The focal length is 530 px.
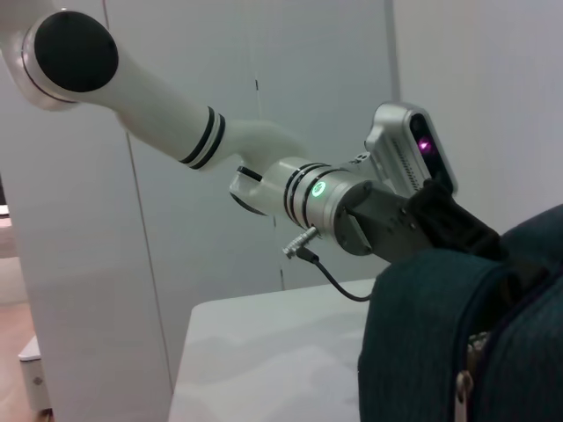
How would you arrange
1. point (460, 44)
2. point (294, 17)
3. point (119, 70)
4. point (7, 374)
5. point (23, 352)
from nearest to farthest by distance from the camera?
point (119, 70), point (460, 44), point (294, 17), point (23, 352), point (7, 374)

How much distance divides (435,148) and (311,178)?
0.105 metres

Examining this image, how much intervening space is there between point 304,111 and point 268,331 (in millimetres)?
946

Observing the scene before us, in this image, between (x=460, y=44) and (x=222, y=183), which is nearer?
(x=460, y=44)

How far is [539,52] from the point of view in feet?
2.655

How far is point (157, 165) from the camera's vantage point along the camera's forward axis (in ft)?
4.942

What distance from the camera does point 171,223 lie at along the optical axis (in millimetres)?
1537

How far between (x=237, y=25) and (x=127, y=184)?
0.536 meters

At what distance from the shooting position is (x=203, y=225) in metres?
1.534

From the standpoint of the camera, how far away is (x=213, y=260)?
155.2 cm

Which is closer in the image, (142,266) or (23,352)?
(142,266)

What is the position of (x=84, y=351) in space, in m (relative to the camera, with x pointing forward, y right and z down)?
(1.618, -0.612, 0.416)

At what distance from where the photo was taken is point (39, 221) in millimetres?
1543

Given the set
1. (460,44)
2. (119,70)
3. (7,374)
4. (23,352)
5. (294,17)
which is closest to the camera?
(119,70)

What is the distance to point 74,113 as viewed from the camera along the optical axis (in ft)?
4.871

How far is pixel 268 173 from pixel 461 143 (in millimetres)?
723

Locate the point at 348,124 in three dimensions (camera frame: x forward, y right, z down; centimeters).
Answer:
(146.3, 16.8, -24.4)

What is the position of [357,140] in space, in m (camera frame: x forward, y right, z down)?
(1.469, 0.193, -0.202)

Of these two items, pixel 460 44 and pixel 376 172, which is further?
pixel 460 44

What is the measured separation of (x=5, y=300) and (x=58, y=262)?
225.7 centimetres

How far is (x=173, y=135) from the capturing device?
0.463 meters

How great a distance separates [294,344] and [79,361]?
49.85 inches

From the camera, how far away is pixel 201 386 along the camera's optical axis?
0.505 metres
